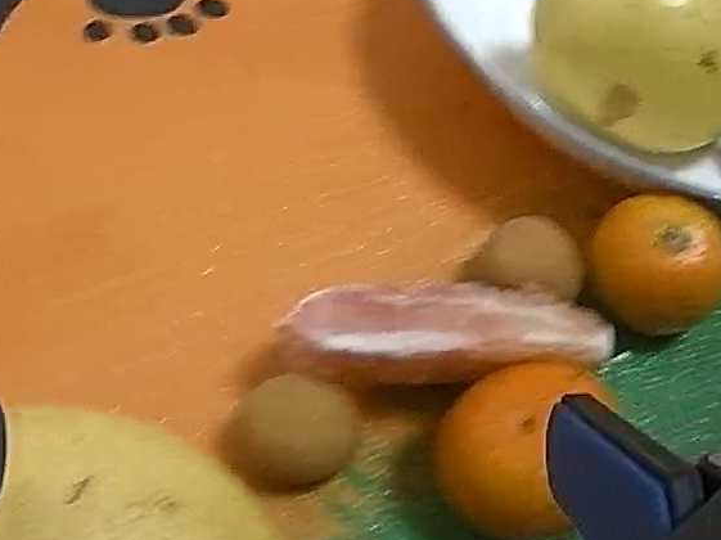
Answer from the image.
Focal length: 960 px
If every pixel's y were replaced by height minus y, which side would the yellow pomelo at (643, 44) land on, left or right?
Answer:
right
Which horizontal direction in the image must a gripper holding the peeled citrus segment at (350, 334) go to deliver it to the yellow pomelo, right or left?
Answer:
right
